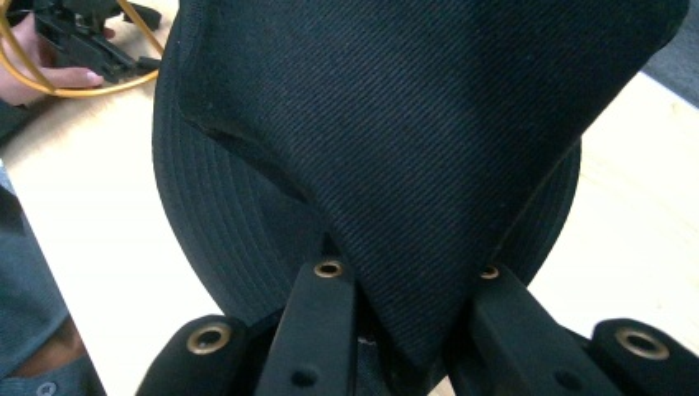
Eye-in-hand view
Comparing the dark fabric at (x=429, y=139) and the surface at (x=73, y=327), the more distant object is the surface at (x=73, y=327).
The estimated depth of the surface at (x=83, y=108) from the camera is 44.4 centimetres.
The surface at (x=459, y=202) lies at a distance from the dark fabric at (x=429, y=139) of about 1.3 centimetres.
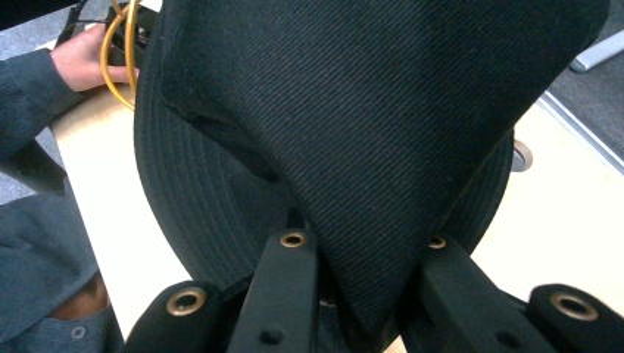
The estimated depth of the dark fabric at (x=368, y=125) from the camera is 6.8 centimetres.
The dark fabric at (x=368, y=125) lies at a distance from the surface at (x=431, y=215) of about 2.4 centimetres.
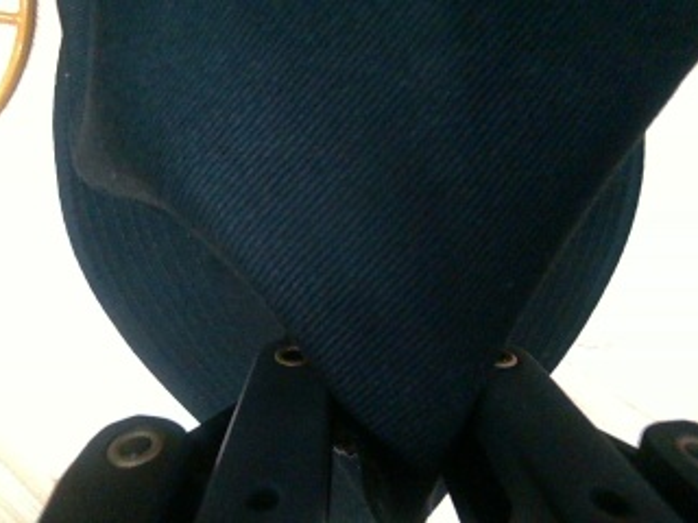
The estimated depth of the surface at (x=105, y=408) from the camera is 21.2 centimetres.
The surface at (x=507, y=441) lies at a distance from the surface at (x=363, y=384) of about 2.2 centimetres.
